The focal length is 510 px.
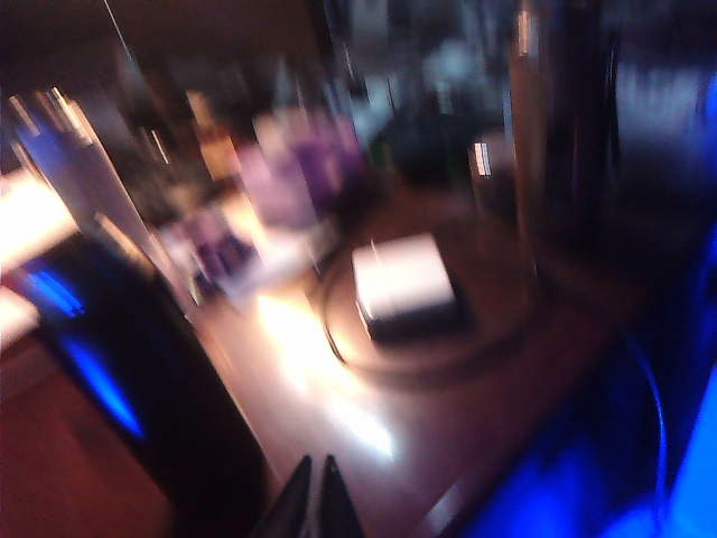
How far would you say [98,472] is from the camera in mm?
381

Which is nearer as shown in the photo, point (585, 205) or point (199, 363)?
point (199, 363)

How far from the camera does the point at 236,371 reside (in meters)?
0.436

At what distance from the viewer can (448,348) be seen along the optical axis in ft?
1.318

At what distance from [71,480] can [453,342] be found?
307 millimetres

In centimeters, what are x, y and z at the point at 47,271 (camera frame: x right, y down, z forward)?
(-14.4, 0.2, 23.3)

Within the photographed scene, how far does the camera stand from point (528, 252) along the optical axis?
47.8 cm

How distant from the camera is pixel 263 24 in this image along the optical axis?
2.317ft

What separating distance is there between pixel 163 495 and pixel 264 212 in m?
0.351

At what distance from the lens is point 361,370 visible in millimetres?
404

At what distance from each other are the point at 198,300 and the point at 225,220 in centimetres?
15.7

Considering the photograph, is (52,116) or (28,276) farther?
(52,116)

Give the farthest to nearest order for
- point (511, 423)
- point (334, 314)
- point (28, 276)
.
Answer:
1. point (334, 314)
2. point (511, 423)
3. point (28, 276)

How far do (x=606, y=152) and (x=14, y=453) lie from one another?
0.550m

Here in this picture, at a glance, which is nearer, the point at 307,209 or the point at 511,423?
the point at 511,423

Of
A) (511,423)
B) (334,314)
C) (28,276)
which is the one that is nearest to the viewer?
(28,276)

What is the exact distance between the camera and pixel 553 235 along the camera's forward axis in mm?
471

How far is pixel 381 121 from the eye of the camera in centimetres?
78.6

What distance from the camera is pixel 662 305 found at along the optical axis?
0.410 metres

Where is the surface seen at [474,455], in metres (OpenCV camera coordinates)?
(0.069, 0.119, 0.323)

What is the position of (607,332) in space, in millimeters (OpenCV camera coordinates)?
(181, 48, 381)

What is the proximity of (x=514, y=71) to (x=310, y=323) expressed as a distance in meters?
0.275

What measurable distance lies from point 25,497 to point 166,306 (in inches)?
9.39
